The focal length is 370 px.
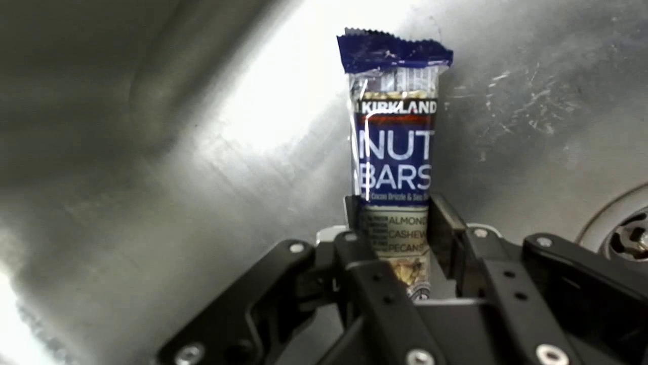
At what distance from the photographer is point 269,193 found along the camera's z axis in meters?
0.23

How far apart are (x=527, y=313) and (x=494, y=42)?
0.469ft

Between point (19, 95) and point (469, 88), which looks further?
point (469, 88)

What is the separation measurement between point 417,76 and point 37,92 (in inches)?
5.87

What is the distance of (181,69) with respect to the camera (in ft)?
0.67

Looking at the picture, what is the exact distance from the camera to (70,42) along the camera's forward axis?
14.6 cm

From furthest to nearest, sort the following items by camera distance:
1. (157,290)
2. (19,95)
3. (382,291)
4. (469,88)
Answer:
1. (469,88)
2. (157,290)
3. (19,95)
4. (382,291)

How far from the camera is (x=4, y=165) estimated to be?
0.14m

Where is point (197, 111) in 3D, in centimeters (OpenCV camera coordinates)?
(-7.6, -3.9, 21.6)

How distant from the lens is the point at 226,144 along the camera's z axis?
22.2cm

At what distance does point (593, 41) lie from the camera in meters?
0.17

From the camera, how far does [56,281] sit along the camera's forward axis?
0.14 meters

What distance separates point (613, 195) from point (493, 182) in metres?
0.06

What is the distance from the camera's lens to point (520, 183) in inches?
7.76

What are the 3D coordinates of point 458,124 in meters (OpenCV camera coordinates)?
(0.069, -0.028, 0.195)

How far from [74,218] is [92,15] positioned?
0.08m

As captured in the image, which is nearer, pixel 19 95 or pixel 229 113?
pixel 19 95

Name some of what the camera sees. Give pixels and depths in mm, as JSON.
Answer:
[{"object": "sink drain", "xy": [633, 235], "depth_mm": 196}, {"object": "chocolate bar", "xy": [398, 157], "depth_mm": 152}]
